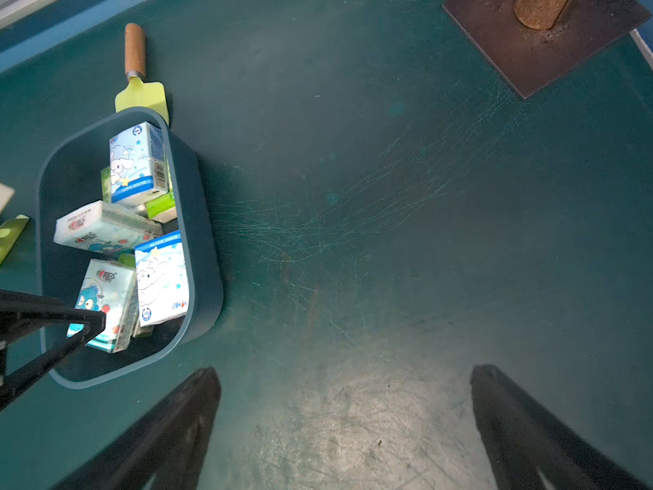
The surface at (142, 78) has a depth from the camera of 38 centimetres.
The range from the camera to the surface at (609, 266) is 23 centimetres.
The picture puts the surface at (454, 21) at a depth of 30 centimetres.
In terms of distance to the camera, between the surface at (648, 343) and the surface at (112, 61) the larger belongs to the surface at (112, 61).
